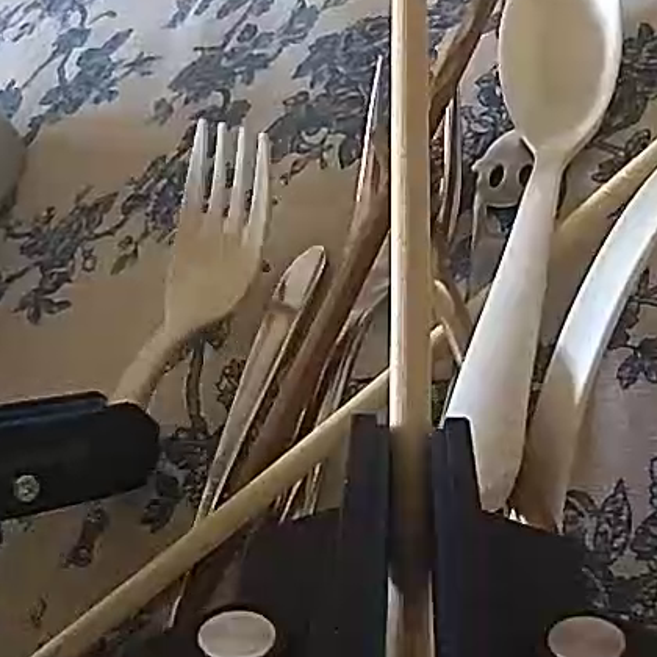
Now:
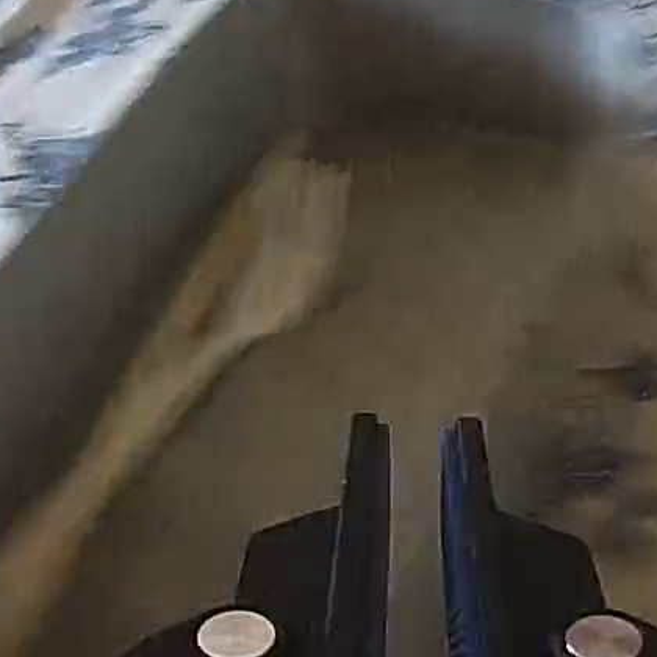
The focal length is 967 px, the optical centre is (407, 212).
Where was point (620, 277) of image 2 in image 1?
out of view
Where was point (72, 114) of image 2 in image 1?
out of view
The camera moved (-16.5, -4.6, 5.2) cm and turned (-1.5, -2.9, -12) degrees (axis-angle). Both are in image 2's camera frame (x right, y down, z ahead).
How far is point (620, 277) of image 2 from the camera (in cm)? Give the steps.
Same point in image 1: out of view, so can't triangulate
Depth: about 23.7 cm
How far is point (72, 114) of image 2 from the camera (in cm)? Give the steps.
Same point in image 1: out of view, so can't triangulate
Depth: about 34.0 cm
